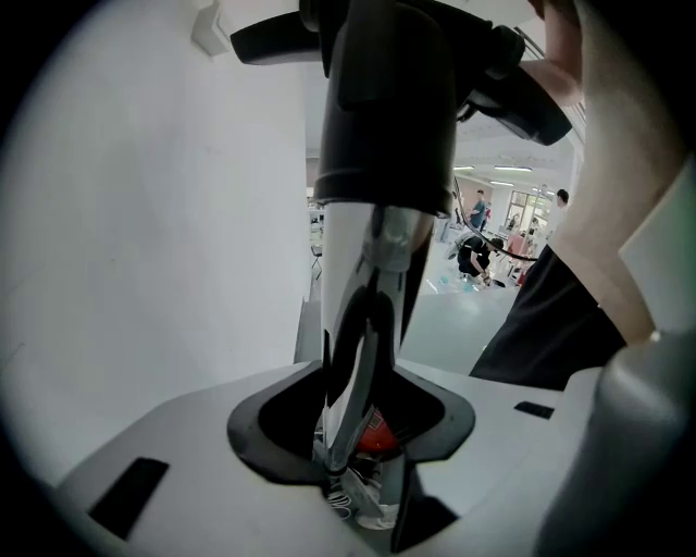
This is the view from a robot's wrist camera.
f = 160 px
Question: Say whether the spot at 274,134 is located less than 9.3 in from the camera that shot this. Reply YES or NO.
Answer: NO.

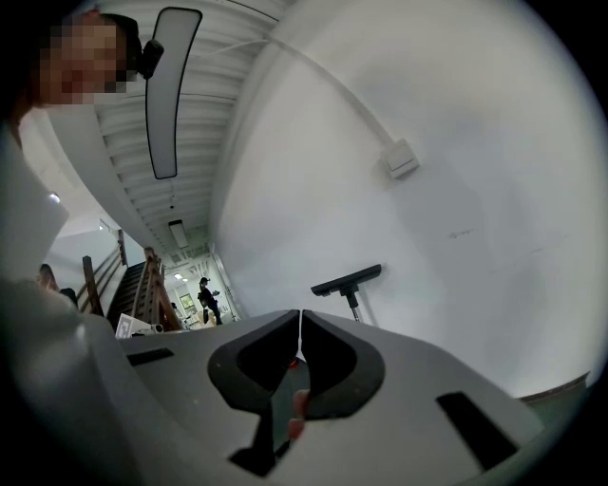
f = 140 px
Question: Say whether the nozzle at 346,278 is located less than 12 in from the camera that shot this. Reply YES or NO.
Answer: NO.

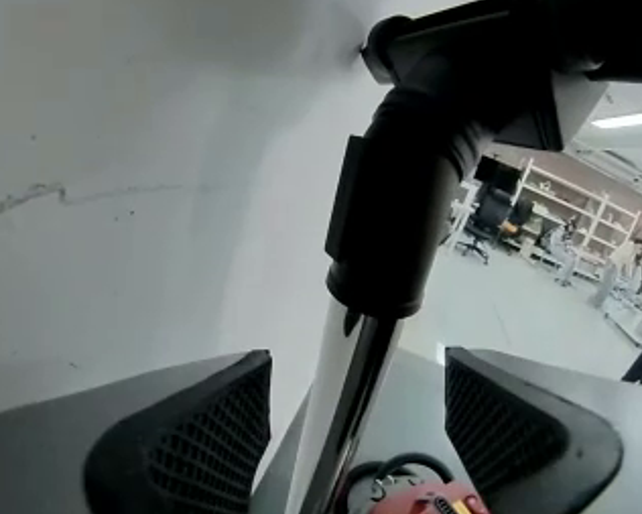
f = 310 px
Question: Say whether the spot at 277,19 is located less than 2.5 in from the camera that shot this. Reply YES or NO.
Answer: NO.

